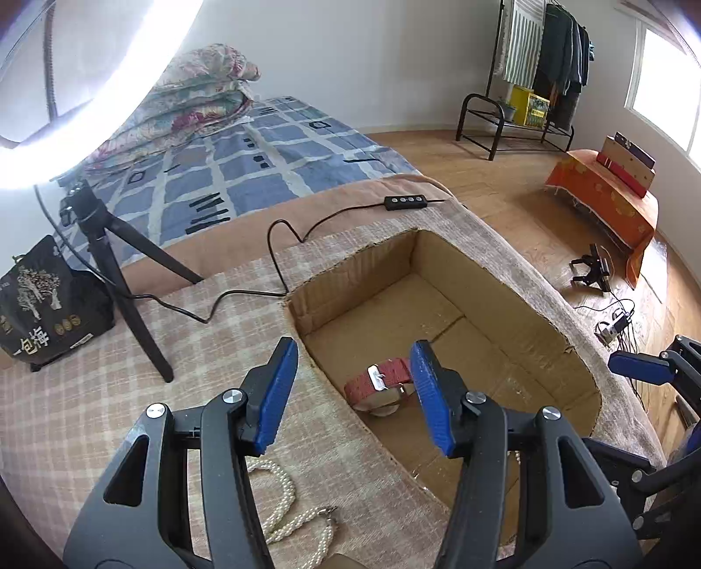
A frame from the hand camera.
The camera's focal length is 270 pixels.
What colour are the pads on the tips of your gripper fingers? The pads on my gripper fingertips are blue.
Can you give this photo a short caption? Robot gripper over a box in a bedroom
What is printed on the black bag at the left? Pale trees and Chinese characters
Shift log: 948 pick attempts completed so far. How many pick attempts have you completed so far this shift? I have completed 948 pick attempts so far.
Range to the red-strapped watch at (379, 384)? 168 mm.
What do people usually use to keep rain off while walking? An umbrella or a raincoat
